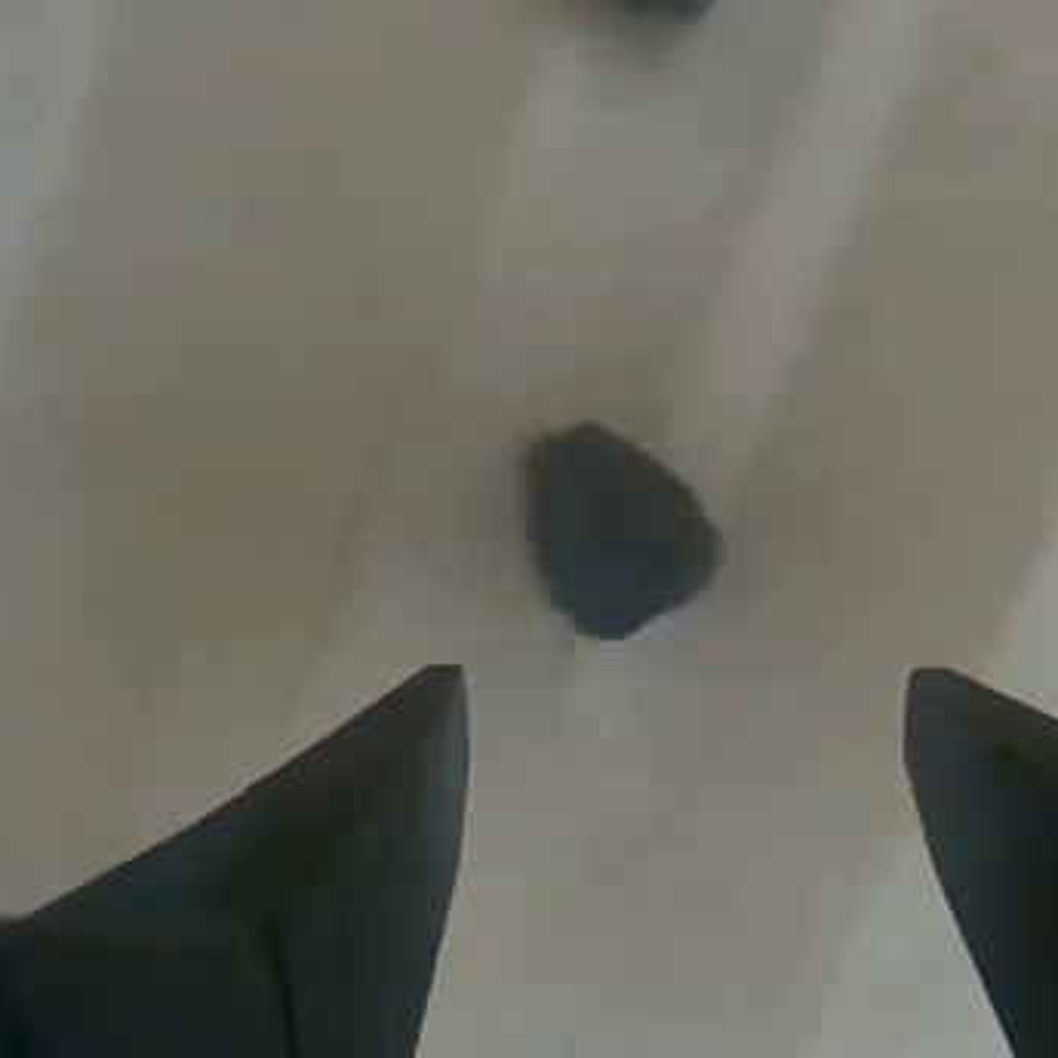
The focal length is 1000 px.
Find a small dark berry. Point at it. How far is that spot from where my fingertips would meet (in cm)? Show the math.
Where the fingertips would meet: at (672, 724), depth ~ 10.9 cm
Small dark berry: at (616, 530), depth ~ 13.5 cm
Forward = object depth - fingertip depth = 13.5 - 10.9 = 2.6 cm
Right of the fingertips ~ -0.5 cm
Down from the fingertips ~ -2.2 cm
Distance = sqrt(forward**2 + right**2 + down**2) = sqrt(2.6**2 + (-0.5)**2 + (-2.2)**2) = 3.4 cm
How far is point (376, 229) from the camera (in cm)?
12.5
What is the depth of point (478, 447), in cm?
13.2
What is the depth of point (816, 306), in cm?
13.4
